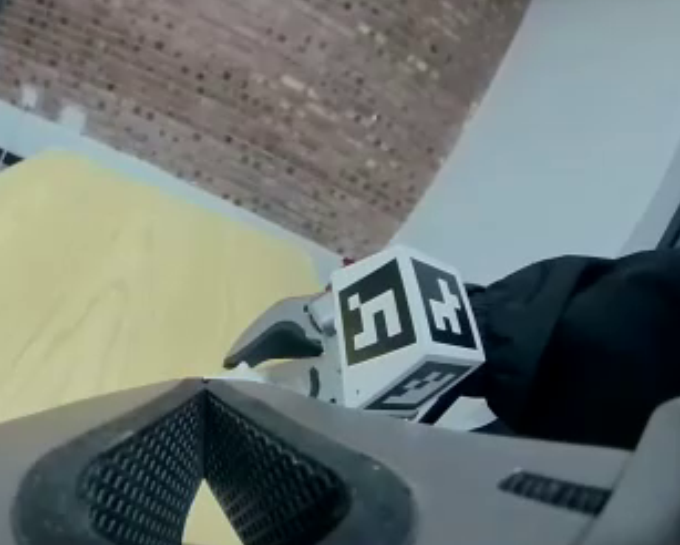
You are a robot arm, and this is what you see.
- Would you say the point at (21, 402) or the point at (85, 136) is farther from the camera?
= point at (85, 136)
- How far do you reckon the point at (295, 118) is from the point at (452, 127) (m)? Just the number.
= 0.91
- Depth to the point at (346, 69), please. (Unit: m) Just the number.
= 1.53
